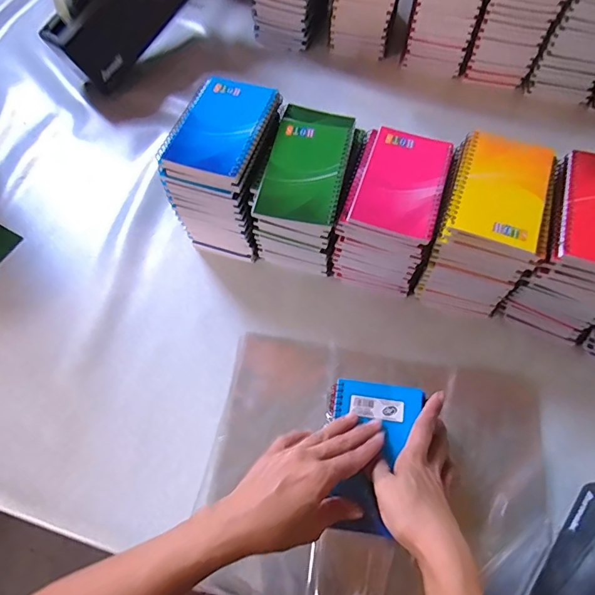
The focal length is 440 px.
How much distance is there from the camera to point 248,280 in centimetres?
54.6

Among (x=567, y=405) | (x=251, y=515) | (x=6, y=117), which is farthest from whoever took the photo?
(x=6, y=117)

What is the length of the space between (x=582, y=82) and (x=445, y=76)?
0.19 meters

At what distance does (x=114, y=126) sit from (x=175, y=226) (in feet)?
0.71

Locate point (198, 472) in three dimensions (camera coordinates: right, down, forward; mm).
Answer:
(-101, 179, 451)

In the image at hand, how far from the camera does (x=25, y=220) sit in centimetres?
57.7

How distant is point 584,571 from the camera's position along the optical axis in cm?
35.4

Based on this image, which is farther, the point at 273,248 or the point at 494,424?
the point at 273,248

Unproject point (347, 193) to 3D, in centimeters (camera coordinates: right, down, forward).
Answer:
(5.1, -10.5, 44.7)

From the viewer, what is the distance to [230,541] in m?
0.31

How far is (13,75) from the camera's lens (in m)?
0.68

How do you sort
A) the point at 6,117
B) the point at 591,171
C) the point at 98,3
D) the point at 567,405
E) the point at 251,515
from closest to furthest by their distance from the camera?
the point at 251,515
the point at 591,171
the point at 567,405
the point at 98,3
the point at 6,117

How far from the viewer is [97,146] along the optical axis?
25.15 inches

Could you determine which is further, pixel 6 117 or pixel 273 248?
pixel 6 117

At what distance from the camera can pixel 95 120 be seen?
659mm

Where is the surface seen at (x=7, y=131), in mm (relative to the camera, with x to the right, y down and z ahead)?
(-418, -239, 637)

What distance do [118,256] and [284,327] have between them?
22.8 centimetres

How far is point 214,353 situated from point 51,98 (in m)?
0.47

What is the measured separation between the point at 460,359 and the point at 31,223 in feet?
1.84

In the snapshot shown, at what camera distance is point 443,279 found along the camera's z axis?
1.566 ft

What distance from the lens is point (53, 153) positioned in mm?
626

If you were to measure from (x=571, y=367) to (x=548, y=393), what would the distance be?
0.04m

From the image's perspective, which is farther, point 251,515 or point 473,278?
point 473,278
